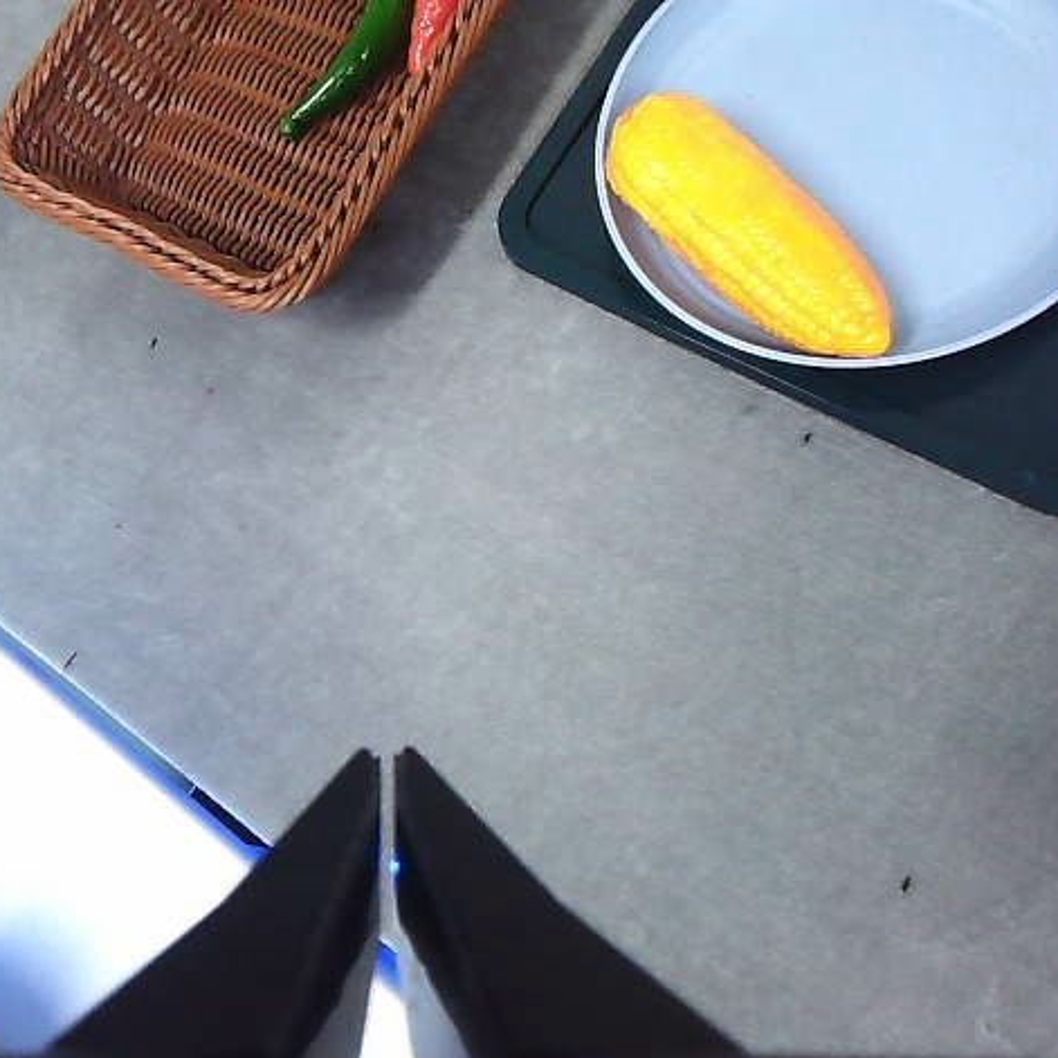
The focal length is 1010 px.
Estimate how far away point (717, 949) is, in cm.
35.7
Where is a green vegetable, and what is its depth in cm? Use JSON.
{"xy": [347, 64], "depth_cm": 46.3}
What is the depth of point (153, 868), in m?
0.422
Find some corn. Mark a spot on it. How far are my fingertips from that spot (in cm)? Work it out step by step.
Where the fingertips would meet: pixel (389, 779), depth ≈ 12.3 cm
Corn: pixel (746, 219), depth ≈ 37.2 cm
Ahead = object depth − fingertip depth = 37.2 − 12.3 = 24.9 cm
Right of the fingertips ≈ 13.2 cm
Down from the fingertips ≈ -14.6 cm
Straight-line distance = √(ahead² + right² + down²) = √(24.9² + 13.2² + (-14.6)²) = 31.7 cm
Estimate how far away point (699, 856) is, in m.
0.366
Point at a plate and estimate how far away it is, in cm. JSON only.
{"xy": [949, 158], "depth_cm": 39.8}
